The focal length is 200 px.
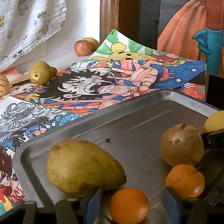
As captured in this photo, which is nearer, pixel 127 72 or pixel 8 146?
pixel 8 146

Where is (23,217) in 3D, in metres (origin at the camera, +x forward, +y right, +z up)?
(0.078, -0.045, -0.048)

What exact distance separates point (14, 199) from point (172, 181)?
0.534 ft

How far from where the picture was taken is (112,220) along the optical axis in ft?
0.506

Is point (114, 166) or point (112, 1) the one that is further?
point (112, 1)

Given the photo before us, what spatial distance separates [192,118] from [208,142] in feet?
0.382

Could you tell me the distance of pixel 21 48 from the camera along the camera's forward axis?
1.606ft

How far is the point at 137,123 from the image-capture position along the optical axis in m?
0.289

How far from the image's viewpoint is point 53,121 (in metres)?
0.297

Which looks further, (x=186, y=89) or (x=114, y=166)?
(x=186, y=89)

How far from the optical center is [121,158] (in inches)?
8.98

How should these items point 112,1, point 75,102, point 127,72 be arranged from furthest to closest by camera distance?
point 112,1, point 127,72, point 75,102

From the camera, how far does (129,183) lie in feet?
0.634

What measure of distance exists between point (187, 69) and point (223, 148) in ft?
1.040

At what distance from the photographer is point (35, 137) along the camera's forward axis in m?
0.245

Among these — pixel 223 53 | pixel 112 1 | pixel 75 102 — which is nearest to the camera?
pixel 75 102

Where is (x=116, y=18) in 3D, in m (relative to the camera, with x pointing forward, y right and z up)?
(0.688, 0.007, 0.360)

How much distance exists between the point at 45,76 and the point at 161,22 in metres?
0.634

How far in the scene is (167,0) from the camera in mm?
756

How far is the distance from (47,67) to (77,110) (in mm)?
175

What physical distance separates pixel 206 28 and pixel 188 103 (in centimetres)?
60.6

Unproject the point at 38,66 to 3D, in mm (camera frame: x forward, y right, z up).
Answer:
(420, -170, 107)

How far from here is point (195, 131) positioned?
0.192 metres
